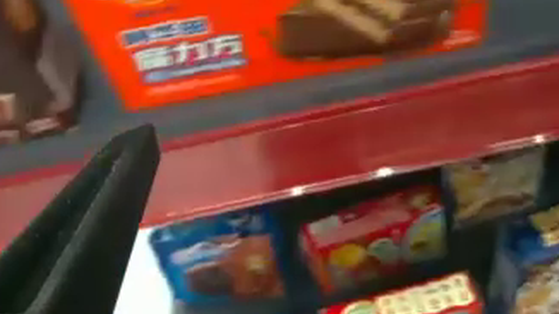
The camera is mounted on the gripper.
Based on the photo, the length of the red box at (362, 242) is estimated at one hundred fifty-three millimetres.
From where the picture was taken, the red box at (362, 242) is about five hundred ninety-nine millimetres away.
